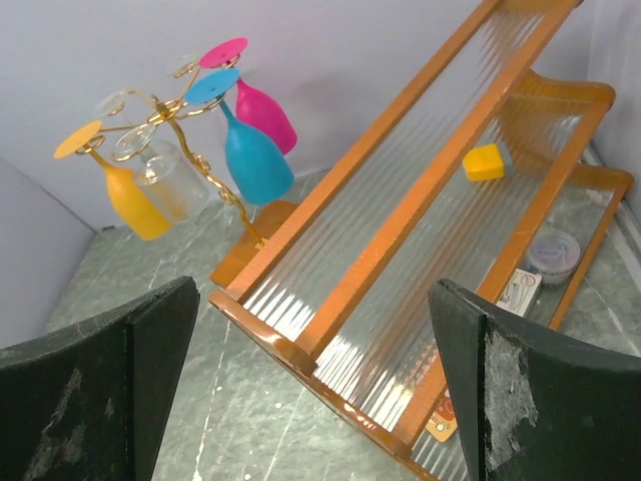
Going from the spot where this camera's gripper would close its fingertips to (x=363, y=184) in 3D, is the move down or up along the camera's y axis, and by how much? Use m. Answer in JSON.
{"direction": "up", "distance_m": 0.064}

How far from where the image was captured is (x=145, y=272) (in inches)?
34.11

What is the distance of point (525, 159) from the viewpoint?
47.4 cm

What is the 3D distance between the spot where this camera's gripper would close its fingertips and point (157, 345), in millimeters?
61

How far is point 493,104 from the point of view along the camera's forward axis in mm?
339

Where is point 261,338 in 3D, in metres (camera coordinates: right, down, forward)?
(-0.043, 0.065, 0.254)

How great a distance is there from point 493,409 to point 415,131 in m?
0.306

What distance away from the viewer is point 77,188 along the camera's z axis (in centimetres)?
97.0

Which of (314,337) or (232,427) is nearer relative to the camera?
(314,337)

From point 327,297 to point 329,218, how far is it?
0.077 m

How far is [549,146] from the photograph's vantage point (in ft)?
1.560

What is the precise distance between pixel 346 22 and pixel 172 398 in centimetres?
66.4

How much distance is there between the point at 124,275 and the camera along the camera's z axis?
2.921 ft

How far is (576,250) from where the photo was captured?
0.497 metres

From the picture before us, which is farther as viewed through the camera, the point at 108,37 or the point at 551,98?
the point at 108,37

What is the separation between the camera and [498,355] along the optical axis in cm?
9.4

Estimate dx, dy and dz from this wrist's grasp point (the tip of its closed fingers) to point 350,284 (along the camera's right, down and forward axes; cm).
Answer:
(1.8, 1.6, 12.7)

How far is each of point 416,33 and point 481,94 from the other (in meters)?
0.355

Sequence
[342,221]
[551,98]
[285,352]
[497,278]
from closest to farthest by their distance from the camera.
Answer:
[285,352], [342,221], [497,278], [551,98]

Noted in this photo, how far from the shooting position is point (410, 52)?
2.222 ft

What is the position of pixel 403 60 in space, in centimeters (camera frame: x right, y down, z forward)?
(13.2, -31.1, 68.9)

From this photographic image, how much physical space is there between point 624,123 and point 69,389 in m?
0.693

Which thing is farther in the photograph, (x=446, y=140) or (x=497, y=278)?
(x=497, y=278)

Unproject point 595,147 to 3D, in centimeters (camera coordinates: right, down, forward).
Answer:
(44.2, -14.8, 64.4)

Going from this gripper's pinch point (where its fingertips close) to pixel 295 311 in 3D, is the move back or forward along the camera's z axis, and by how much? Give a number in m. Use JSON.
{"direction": "forward", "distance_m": 0.146}

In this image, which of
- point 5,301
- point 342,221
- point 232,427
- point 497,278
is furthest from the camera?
point 5,301

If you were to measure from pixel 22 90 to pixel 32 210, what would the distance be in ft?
0.988
